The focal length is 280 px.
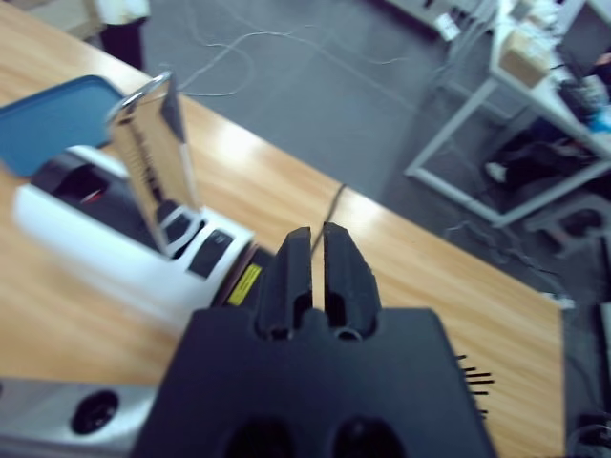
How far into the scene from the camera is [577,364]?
159.3cm

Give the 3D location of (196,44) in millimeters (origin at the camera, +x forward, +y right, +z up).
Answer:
(1817, -758, 1284)

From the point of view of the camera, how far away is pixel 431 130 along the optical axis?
216.9cm

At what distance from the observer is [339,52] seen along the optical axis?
2262 millimetres

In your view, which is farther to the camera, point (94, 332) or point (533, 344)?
point (533, 344)

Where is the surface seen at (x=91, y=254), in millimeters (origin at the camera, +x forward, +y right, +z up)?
(248, -196, -10)

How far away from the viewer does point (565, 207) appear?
5.829 ft

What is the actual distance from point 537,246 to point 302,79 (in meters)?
1.993

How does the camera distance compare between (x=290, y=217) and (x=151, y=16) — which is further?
(x=151, y=16)

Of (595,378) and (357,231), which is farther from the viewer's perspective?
(595,378)

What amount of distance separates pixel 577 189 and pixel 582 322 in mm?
840

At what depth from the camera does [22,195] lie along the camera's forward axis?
0.778 feet

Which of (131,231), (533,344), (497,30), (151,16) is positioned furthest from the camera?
(151,16)

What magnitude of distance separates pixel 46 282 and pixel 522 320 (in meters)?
0.873

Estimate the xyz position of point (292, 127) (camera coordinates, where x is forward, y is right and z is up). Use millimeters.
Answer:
(1743, -128, 711)

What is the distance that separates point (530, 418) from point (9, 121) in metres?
1.087

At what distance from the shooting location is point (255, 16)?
213.9 cm

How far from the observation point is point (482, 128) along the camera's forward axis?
2397 mm

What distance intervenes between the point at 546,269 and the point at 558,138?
2.806ft

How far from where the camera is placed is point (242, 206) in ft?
1.768

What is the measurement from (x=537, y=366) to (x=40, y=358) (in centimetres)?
84.9

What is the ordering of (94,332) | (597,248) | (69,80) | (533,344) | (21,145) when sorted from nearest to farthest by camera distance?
(94,332)
(21,145)
(69,80)
(533,344)
(597,248)

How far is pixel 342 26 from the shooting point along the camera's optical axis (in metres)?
2.455
